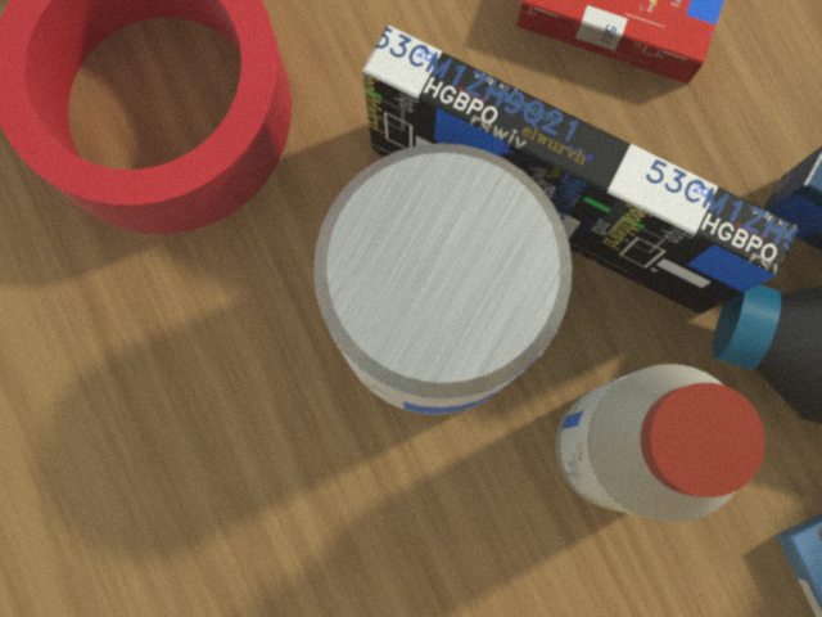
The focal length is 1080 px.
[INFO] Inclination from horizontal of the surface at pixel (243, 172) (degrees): 90 deg
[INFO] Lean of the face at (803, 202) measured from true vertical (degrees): 0 deg
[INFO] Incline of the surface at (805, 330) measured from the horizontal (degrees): 29 deg
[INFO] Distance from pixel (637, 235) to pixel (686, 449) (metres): 0.097 meters
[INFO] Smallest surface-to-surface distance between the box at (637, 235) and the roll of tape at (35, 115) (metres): 0.034 meters
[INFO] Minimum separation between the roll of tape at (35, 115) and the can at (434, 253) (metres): 0.047 meters
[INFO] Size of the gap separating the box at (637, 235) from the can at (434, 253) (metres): 0.010 meters
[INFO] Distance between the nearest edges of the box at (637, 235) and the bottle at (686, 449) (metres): 0.036 meters
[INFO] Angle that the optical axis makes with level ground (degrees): 82 deg
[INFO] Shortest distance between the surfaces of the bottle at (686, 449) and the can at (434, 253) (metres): 0.024 meters
